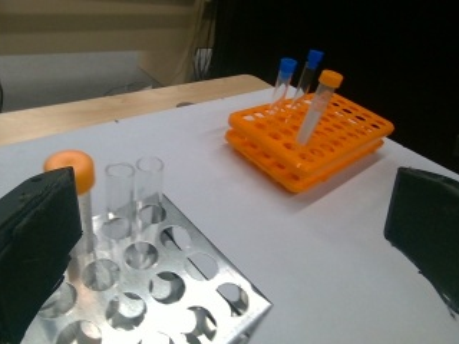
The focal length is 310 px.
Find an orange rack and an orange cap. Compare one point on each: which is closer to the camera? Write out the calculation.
Orange rack: pixel (299, 165), depth: about 32.8 cm
Orange cap: pixel (71, 158), depth: about 13.6 cm
Depths: 13.6 < 32.8
Answer: orange cap
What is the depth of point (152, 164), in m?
0.17
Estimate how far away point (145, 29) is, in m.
1.66
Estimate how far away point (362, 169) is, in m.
0.44
